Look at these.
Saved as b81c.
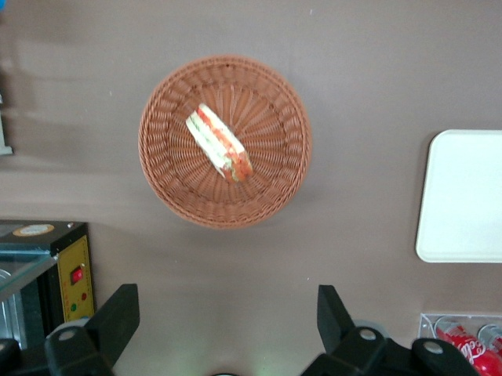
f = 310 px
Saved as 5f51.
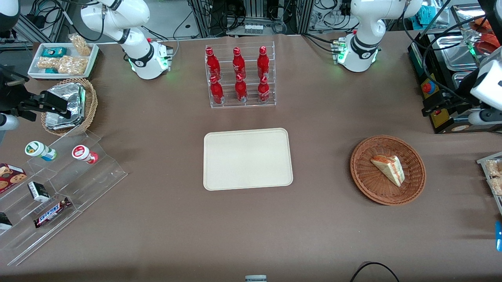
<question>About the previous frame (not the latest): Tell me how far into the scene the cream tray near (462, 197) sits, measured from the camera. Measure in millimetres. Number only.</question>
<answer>592</answer>
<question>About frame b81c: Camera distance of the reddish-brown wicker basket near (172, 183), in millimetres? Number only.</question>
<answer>556</answer>
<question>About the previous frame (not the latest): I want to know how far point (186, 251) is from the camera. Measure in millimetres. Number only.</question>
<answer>613</answer>
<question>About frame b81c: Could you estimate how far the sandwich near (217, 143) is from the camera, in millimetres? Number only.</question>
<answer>464</answer>
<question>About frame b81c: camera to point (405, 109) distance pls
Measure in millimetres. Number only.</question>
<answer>556</answer>
